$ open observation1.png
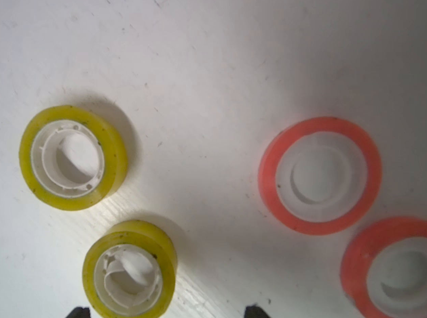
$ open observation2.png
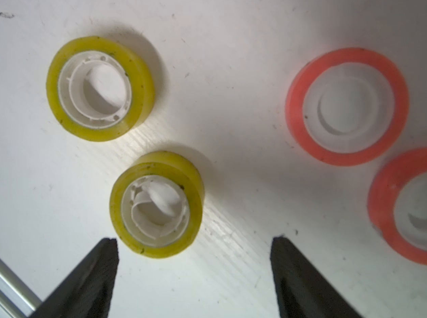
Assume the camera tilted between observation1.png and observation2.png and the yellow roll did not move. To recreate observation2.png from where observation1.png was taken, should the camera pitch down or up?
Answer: down
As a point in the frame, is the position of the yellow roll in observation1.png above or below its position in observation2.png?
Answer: below
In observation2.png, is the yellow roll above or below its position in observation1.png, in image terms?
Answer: above
